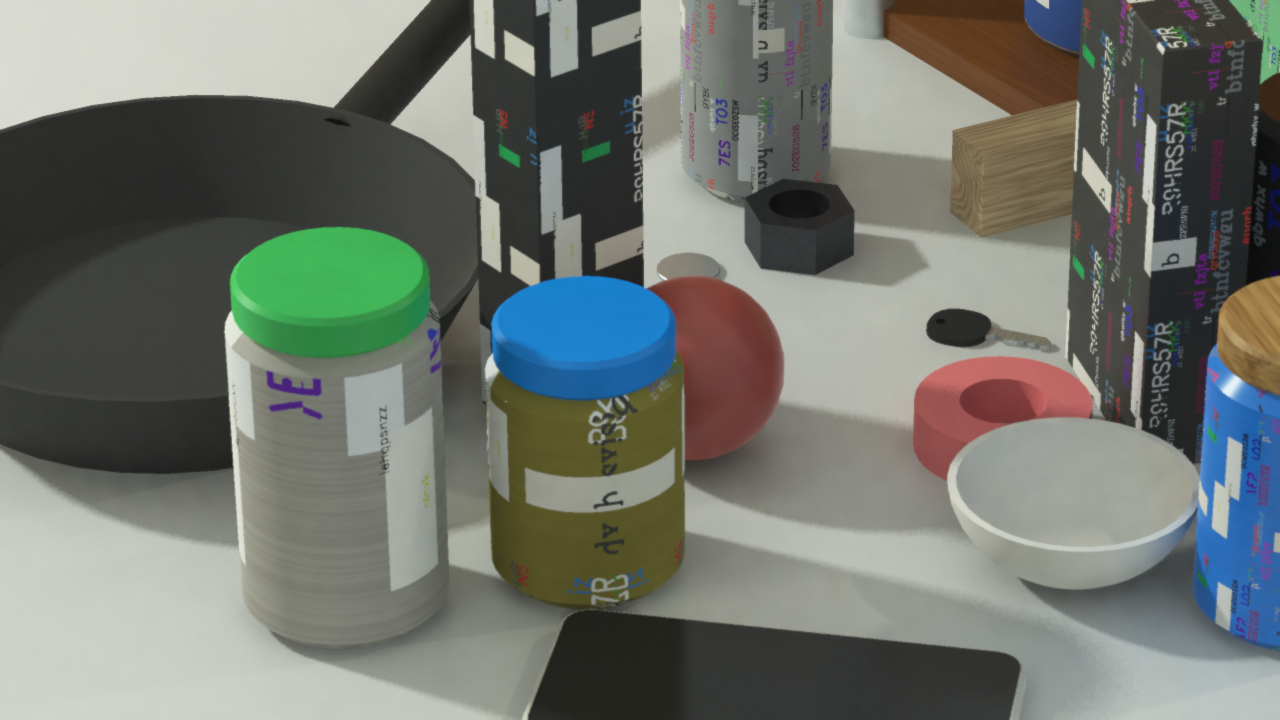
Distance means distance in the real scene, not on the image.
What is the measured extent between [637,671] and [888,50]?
1.622ft

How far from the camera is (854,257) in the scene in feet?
5.566

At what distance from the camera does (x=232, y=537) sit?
5.002 ft

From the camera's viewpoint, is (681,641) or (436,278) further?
(436,278)

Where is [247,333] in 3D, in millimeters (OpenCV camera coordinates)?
(-129, -9, 1412)

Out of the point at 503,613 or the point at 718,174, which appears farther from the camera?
the point at 718,174

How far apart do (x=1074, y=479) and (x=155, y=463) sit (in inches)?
13.03

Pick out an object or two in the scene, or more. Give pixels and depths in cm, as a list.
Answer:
- key (975, 330): 164.0 cm
- jar (585, 442): 144.1 cm

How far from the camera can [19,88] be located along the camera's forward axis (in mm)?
1832

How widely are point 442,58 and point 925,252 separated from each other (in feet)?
0.709

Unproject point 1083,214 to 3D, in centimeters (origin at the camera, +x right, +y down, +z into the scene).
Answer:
(16.3, -5.4, 158.2)

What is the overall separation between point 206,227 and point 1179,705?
1.586 ft

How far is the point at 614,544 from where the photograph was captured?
4.802ft

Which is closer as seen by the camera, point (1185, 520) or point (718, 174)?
point (1185, 520)

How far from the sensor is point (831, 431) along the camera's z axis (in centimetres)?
158.3

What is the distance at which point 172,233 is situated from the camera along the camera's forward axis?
1.711 meters

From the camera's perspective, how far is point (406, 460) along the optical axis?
4.689ft

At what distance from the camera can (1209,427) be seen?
56.52 inches
